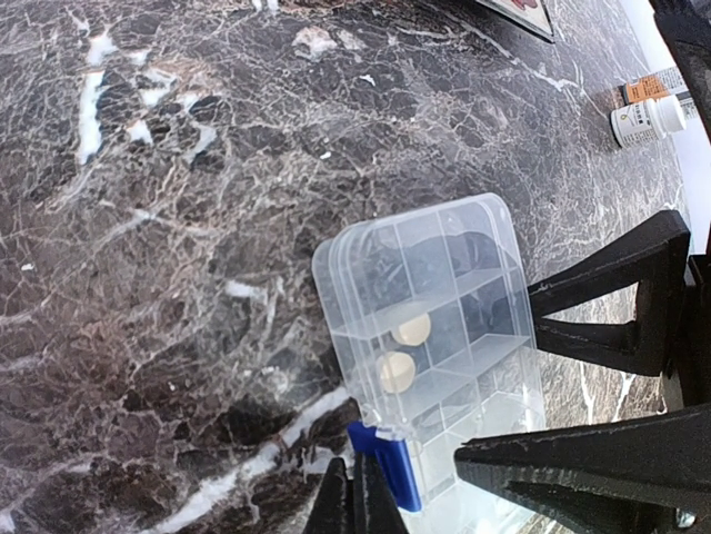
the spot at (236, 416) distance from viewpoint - 4 inches.
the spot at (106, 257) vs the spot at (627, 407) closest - The spot at (106, 257).
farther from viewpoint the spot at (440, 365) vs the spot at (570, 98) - The spot at (570, 98).
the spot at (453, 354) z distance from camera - 5 inches.
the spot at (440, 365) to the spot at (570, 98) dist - 8 inches.
